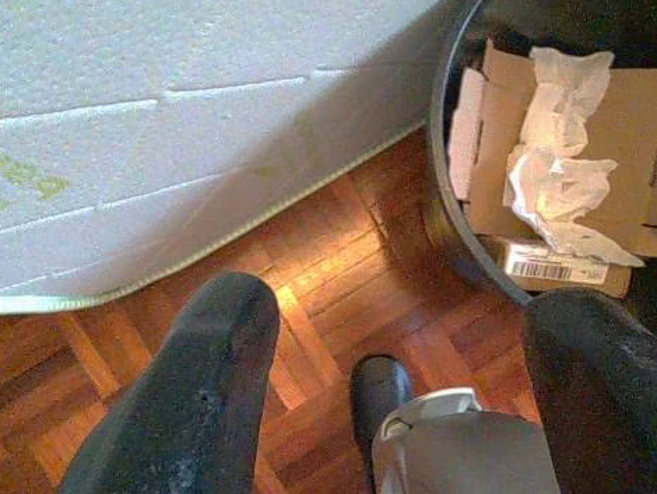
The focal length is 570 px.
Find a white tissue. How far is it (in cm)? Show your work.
Location: (557, 186)
Edge pixels: (547, 47), (577, 255)
Apparent span = sqrt((577 - 547)**2 + (255 - 47)**2) = 210 px
Physical span ~ 17.8 cm
Depth = focal length * physical span / apparent span = 570 * 17.8 / 210 = 48.3 cm
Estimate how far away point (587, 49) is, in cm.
47.4
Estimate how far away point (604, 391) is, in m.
0.073
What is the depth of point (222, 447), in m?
0.067
